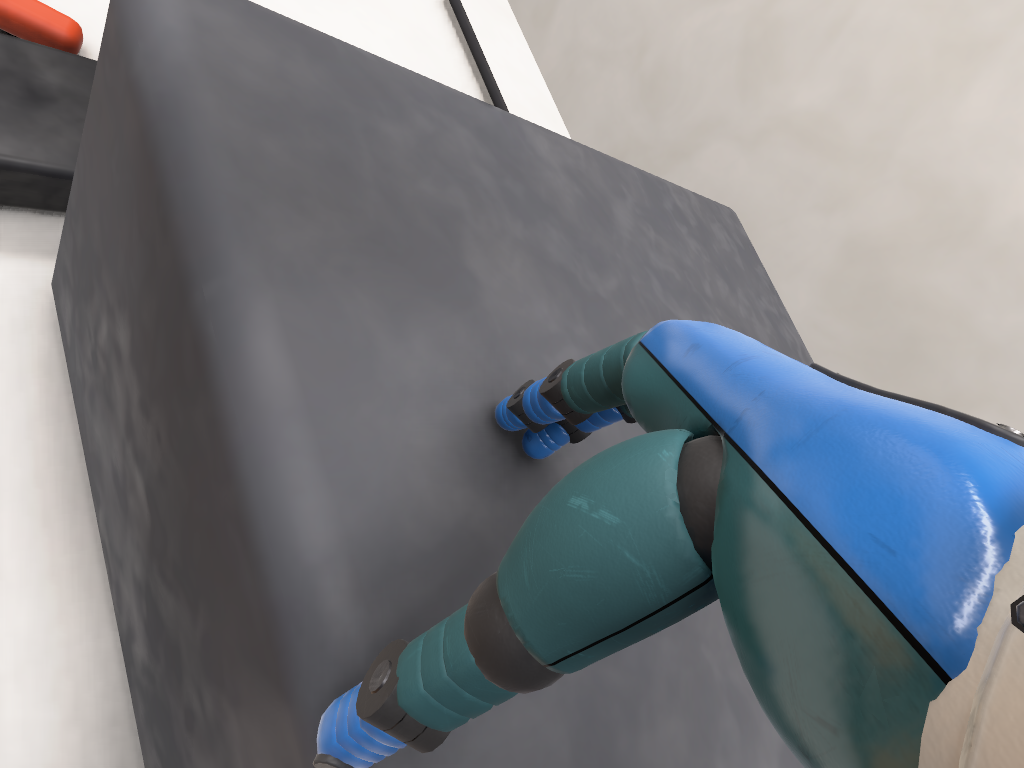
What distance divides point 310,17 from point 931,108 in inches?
68.44

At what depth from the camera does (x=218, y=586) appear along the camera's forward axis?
174 millimetres

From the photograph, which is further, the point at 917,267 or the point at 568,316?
the point at 917,267

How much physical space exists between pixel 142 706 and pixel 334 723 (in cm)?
21.3

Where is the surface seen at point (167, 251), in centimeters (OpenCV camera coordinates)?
(-11.5, -4.4, 18.0)

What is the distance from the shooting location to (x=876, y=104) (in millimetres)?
1625

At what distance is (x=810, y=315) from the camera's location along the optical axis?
1.792m

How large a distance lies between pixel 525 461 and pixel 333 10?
71.6 centimetres

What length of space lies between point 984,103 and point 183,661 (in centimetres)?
208.6

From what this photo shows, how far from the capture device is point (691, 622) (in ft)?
0.820

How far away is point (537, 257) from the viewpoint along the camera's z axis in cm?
29.1

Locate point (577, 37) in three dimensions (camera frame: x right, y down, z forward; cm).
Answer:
(28.0, -148.1, 229.5)

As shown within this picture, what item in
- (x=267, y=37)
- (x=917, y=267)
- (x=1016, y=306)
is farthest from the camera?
(x=917, y=267)

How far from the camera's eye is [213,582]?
0.177 meters

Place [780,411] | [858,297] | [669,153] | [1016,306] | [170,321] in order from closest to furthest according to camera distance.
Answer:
[780,411] → [170,321] → [1016,306] → [858,297] → [669,153]

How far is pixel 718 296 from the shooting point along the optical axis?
0.466 metres

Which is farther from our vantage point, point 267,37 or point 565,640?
point 267,37

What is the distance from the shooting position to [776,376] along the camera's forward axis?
3.41 inches

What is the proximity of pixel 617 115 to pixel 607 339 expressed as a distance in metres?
2.212

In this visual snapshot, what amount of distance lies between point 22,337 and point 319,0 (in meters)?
0.564

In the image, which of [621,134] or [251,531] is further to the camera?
[621,134]

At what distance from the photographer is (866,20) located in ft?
5.327

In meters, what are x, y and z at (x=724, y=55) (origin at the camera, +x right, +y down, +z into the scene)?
(0.754, -1.165, 1.904)
